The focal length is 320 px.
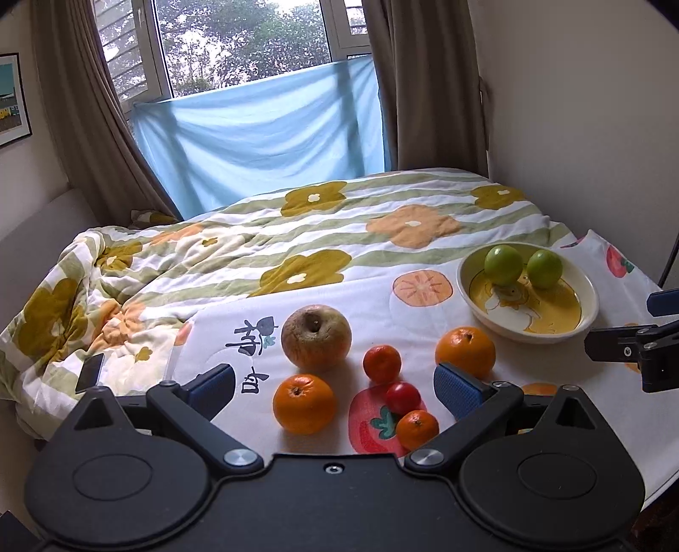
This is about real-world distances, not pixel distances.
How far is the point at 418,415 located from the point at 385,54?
1.54m

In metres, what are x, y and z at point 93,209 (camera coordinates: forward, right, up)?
(1.324, -1.318, 0.466)

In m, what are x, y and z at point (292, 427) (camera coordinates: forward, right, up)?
(0.266, -0.038, -0.119)

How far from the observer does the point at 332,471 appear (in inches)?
2.37

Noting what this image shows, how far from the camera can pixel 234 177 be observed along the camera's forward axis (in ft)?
5.07

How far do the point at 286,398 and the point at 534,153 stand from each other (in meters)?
1.31

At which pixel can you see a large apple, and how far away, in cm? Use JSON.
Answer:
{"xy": [316, 336], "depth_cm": 30.9}

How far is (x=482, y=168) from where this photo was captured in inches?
55.06

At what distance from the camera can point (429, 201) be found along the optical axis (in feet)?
3.49

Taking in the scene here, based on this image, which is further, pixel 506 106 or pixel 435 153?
pixel 435 153

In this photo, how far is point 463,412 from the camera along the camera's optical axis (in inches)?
4.09

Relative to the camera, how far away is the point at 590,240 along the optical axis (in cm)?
41.3

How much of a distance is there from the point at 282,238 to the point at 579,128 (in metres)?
1.11

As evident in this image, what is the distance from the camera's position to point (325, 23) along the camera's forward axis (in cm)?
114.2

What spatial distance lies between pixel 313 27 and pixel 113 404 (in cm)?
174.5

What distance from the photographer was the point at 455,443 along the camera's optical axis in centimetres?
6.6

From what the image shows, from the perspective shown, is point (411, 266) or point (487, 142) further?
point (487, 142)

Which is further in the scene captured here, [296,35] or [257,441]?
[296,35]

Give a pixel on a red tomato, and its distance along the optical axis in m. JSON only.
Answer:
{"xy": [403, 397], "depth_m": 0.272}
